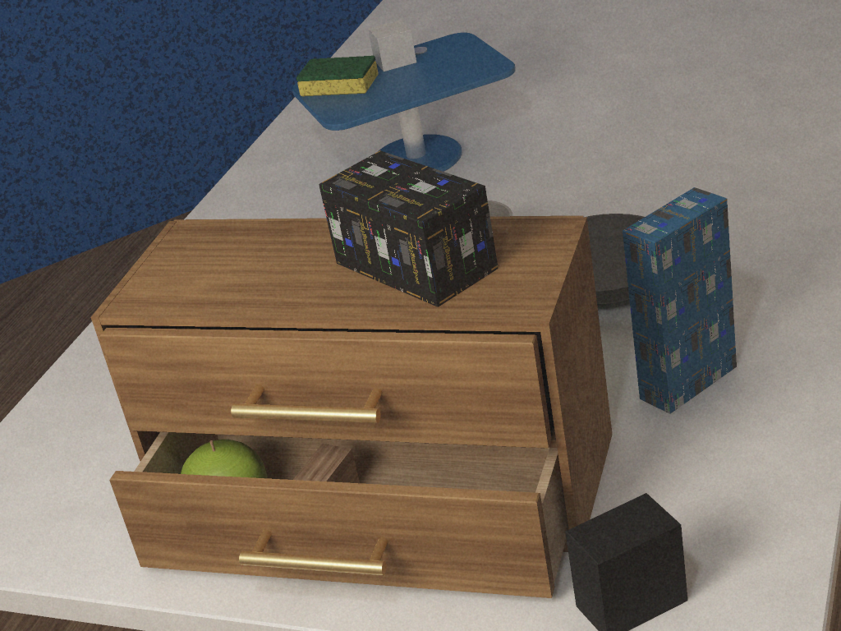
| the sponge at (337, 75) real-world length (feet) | 0.3 |
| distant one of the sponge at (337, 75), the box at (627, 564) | sponge |
